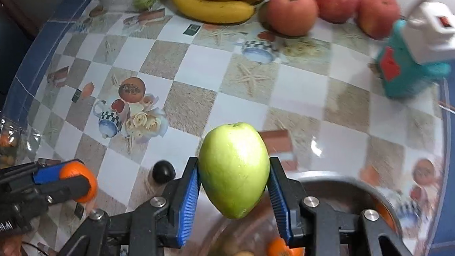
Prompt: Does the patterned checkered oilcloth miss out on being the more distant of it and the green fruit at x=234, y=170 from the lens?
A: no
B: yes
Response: A: no

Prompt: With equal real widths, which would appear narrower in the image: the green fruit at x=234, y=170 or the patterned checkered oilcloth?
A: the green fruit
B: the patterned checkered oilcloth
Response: B: the patterned checkered oilcloth

